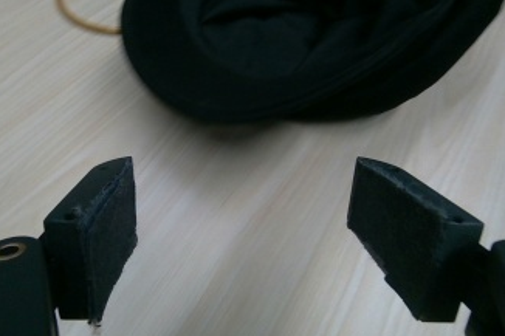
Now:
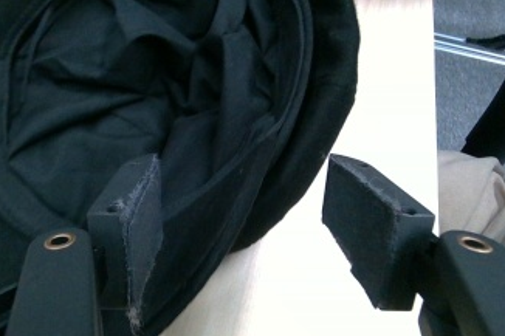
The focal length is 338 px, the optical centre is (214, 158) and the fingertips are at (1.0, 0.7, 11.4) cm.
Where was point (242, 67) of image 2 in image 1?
out of view
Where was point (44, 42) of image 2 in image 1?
out of view
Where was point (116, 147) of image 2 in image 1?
[282, 31]
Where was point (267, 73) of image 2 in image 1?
out of view
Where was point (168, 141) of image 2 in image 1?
[323, 34]
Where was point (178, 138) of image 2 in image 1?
[330, 35]
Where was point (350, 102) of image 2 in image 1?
[503, 5]
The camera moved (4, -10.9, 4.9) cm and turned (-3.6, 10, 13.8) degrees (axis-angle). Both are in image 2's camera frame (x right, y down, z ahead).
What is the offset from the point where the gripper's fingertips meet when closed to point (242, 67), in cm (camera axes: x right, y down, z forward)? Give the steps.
Match in image 1: out of view, so can't triangulate
Depth ≈ 18.3 cm
Right of the camera = (x - centre x) * depth / focal length = (242 - 214) * 18.3 / 338 = 1.5 cm
Down from the camera = (y - centre y) * depth / focal length = (67 - 158) * 18.3 / 338 = -4.9 cm
From the fingertips = (right, down, depth) - fingertips = (1.5, -4.9, 18.3) - (1.0, 0.7, 11.4) = (0.5, -5.6, 6.9) cm
Between the fingers? no
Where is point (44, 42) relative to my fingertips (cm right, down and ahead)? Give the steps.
Match in image 1: out of view, so can't triangulate
Depth ≈ 20.6 cm
Right of the camera = (x - centre x) * depth / focal length = (44 - 214) * 20.6 / 338 = -10.4 cm
Down from the camera = (y - centre y) * depth / focal length = (42 - 158) * 20.6 / 338 = -7.1 cm
From the fingertips = (right, down, depth) - fingertips = (-10.4, -7.1, 20.6) - (1.0, 0.7, 11.4) = (-11.4, -7.8, 9.2) cm
Between the fingers? no
